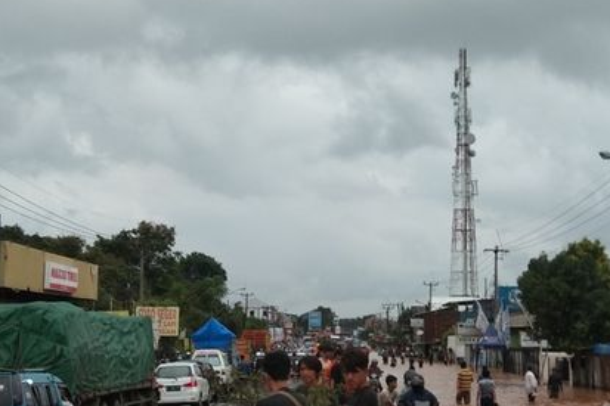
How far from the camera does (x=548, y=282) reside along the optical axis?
5032 centimetres

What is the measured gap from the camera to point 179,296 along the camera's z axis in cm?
7389

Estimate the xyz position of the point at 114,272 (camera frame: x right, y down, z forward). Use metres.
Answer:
(-13.90, 5.09, 69.49)

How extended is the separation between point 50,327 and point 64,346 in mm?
447

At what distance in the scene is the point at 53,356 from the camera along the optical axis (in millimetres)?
17612

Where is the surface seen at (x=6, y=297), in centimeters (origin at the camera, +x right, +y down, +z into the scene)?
(-1099, 349, 3508)

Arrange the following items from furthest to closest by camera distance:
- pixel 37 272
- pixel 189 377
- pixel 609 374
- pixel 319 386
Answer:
1. pixel 609 374
2. pixel 37 272
3. pixel 189 377
4. pixel 319 386

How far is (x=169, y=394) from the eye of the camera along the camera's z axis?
1151 inches

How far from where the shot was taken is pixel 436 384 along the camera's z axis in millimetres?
49780

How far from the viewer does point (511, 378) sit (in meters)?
62.0

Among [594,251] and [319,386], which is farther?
[594,251]

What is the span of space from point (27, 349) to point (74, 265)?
2271 cm

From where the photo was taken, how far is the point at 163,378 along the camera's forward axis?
29.6 m

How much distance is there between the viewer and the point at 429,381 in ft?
176

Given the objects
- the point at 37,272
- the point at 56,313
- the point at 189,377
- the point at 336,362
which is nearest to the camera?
the point at 336,362

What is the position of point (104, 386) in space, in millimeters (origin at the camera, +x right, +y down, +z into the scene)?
(-4186, 3819, 19713)

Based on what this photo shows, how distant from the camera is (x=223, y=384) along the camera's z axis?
34.8 meters

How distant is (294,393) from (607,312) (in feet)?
150

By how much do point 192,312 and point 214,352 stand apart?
106ft

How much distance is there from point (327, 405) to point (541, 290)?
132 ft

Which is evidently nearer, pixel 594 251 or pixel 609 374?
pixel 609 374

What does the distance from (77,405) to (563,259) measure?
37.5 m

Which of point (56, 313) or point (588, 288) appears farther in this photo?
point (588, 288)
